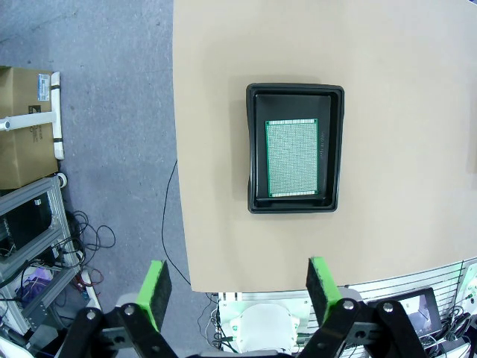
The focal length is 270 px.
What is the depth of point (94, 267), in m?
1.496
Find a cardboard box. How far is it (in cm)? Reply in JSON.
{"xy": [27, 156], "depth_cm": 103.2}
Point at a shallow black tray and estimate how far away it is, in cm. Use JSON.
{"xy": [270, 101], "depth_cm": 38.1}
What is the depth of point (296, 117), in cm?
38.8
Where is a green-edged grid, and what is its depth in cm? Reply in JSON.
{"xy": [292, 138], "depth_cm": 39.7}
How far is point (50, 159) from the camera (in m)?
1.216
